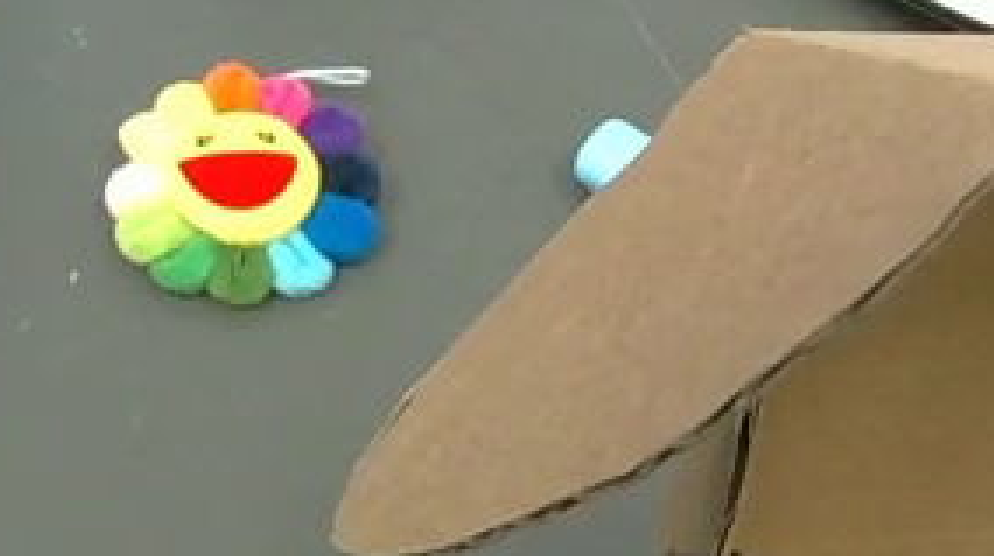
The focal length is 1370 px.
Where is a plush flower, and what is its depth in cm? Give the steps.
Location: (239, 197)
Edges: (106, 183), (376, 183)
Apparent span = 376 - 106 = 270 px
Actual span ~ 7.0 cm
Distance from the camera = focal length * actual span / apparent span = 1370 * 7.0 / 270 = 35.5 cm
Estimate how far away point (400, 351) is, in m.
0.37
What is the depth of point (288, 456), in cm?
34.7
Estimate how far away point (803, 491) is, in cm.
18.3
